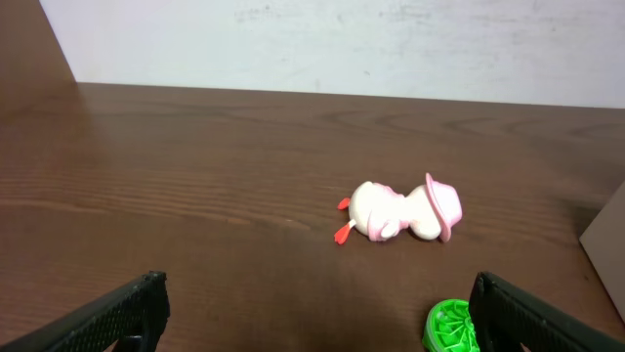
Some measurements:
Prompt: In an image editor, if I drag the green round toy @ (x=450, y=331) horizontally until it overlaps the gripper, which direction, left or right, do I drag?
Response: Left.

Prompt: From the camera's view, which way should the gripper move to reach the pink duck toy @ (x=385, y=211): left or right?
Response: Right.

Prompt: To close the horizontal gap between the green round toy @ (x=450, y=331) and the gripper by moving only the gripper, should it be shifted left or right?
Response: Right.

